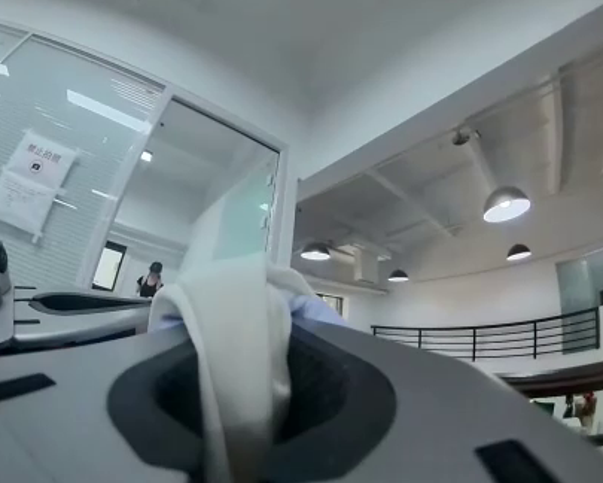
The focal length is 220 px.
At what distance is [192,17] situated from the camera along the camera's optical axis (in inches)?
45.29

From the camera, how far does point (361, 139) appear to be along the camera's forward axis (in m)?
1.23

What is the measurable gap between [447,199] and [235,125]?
419.1cm

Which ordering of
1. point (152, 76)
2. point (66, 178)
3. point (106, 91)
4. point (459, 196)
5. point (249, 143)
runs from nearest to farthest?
point (66, 178)
point (106, 91)
point (152, 76)
point (249, 143)
point (459, 196)

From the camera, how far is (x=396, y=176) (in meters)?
3.58

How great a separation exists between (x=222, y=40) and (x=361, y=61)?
1157 mm

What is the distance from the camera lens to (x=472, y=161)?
3.06m

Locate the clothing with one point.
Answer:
(235, 385)

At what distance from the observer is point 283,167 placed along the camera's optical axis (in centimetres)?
152.2

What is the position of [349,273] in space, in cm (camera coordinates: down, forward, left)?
(67.1, 476.1, -98.7)

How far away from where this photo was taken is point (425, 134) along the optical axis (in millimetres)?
1063

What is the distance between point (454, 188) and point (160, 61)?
4.57m

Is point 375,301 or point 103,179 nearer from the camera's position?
point 103,179

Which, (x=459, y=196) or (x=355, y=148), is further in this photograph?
(x=459, y=196)

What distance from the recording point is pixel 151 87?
94.3 cm

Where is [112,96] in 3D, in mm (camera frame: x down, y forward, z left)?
(-762, 796, 1023)

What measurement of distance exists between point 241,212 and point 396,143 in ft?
3.36

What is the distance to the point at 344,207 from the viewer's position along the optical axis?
4.45 m
